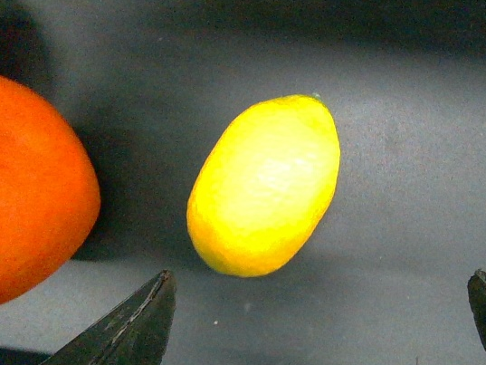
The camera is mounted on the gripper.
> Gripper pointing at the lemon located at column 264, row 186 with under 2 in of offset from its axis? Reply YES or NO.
YES
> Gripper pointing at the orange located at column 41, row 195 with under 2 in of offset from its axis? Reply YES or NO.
NO
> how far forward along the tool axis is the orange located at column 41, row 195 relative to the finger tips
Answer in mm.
Around 41 mm
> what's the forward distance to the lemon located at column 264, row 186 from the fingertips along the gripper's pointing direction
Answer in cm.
Around 4 cm
